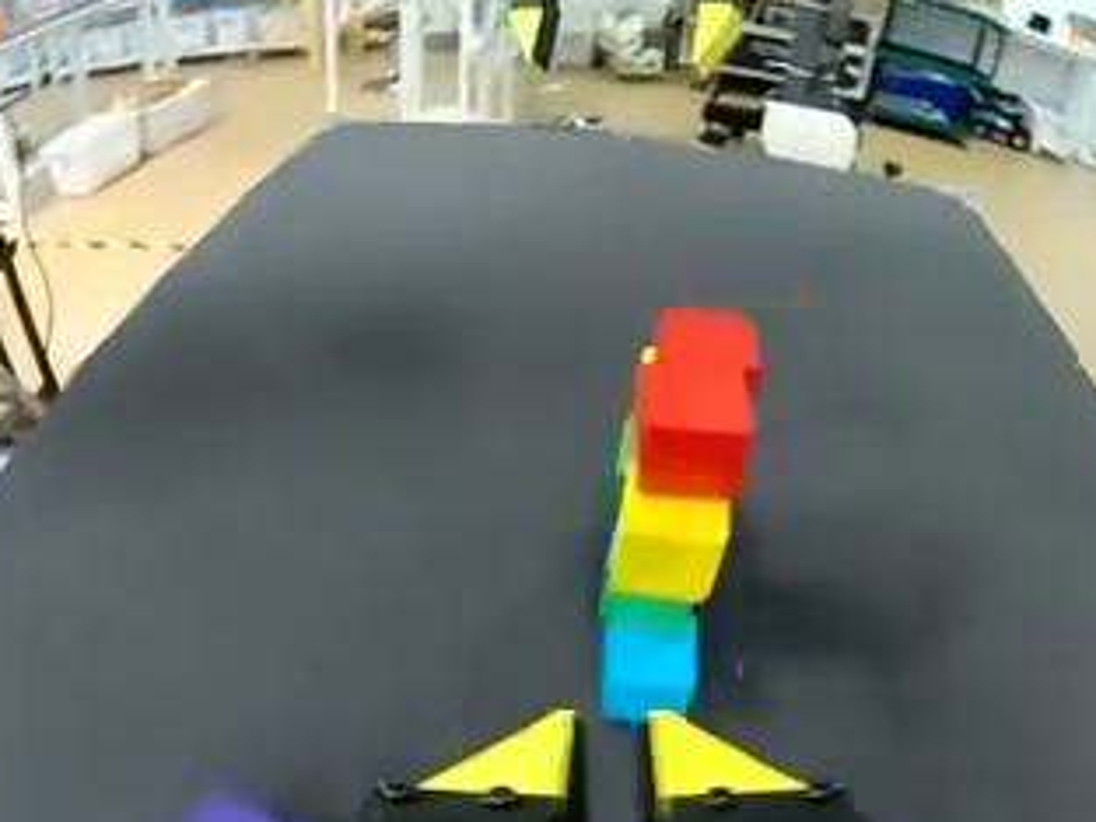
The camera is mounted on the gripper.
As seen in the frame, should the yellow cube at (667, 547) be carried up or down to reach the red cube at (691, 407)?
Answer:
Up
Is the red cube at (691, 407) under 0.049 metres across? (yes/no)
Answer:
Yes
